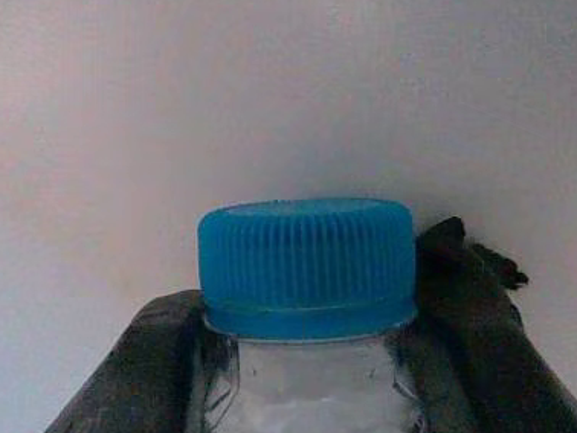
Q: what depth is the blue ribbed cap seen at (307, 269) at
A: 7.5 centimetres
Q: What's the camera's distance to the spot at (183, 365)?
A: 7.2 centimetres
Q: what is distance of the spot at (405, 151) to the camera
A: 9.7 centimetres
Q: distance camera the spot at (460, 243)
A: 9.1 centimetres
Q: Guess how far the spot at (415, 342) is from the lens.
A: 7.7 centimetres
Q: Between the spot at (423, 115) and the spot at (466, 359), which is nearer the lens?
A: the spot at (466, 359)
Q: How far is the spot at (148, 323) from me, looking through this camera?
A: 7.9 centimetres
